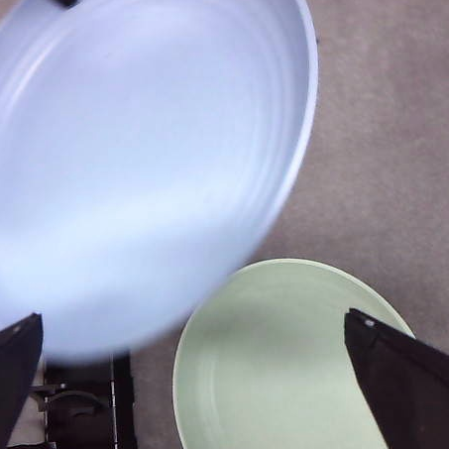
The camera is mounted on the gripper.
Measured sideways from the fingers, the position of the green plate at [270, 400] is 5.9 cm to the right.
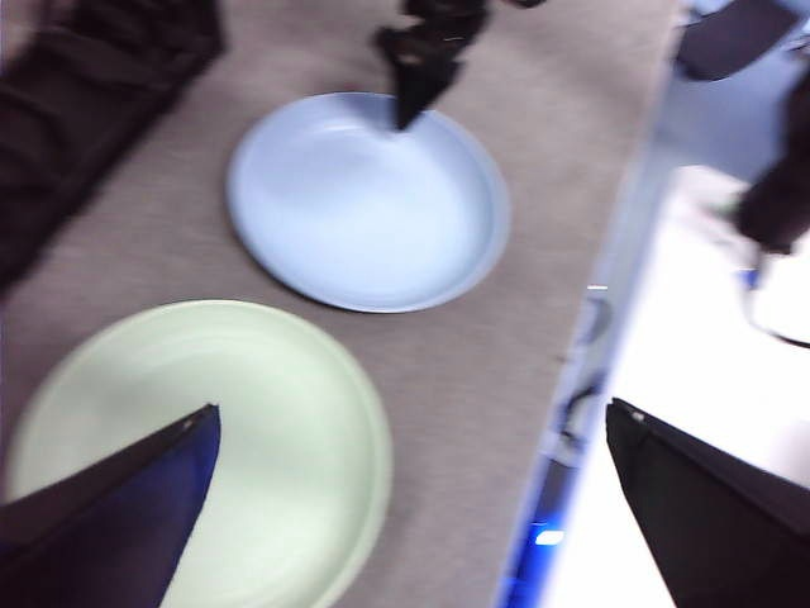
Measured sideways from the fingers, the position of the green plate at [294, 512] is 7.1 cm to the left.
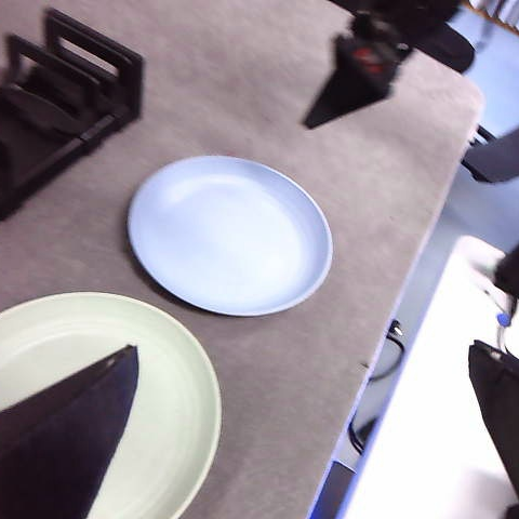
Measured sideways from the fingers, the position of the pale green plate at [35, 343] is 20.9 cm to the left.
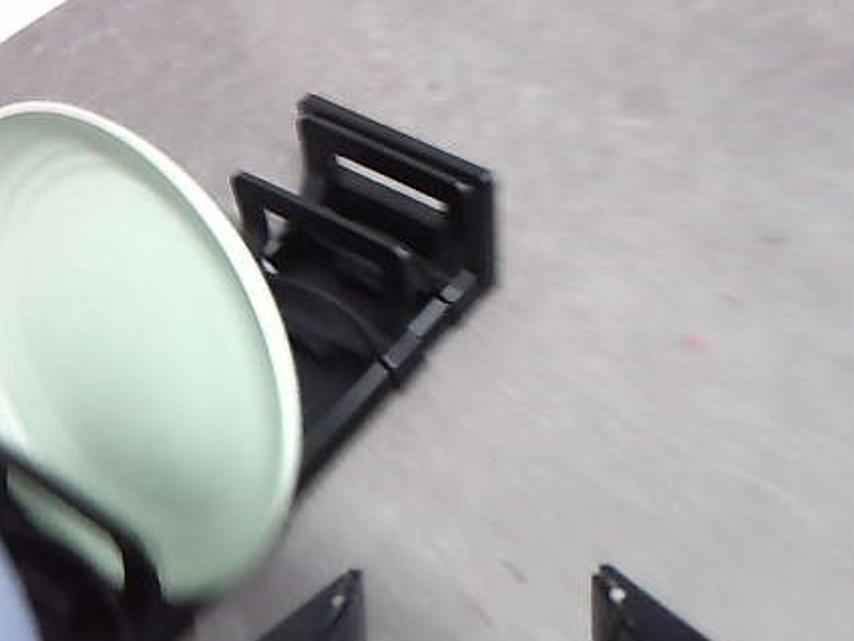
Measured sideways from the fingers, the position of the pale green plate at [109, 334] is 15.1 cm to the left.
